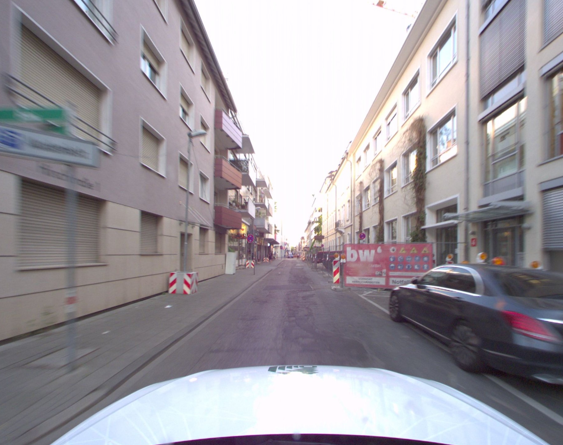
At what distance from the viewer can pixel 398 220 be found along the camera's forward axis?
65.2 feet

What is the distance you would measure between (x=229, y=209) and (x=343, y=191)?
2396 cm

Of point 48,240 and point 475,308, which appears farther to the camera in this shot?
point 48,240

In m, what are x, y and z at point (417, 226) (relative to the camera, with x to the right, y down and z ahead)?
(7.23, 0.25, 15.78)

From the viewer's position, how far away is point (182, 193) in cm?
1274

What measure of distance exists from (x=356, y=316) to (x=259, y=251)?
3737cm

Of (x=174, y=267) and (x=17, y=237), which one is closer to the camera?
(x=17, y=237)

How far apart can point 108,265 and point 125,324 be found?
1945 millimetres

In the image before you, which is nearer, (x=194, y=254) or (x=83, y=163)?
(x=83, y=163)

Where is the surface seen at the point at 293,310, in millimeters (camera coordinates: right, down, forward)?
(317, 2397, 7987)

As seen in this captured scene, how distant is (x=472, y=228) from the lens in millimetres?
11428

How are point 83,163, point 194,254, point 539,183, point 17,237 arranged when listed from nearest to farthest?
point 83,163, point 17,237, point 539,183, point 194,254

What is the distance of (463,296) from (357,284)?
26.9 feet

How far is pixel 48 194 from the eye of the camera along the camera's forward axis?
241 inches

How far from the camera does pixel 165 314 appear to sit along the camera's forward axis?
743 centimetres

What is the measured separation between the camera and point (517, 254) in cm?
917

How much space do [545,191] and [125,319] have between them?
1138 centimetres

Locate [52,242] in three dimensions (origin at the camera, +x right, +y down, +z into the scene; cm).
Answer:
(-464, 43, 617)

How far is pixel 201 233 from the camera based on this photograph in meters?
16.0

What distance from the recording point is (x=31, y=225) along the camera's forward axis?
5.71 meters

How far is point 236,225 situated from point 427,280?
1517cm

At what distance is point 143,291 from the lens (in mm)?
9270

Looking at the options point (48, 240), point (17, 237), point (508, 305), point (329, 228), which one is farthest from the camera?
point (329, 228)
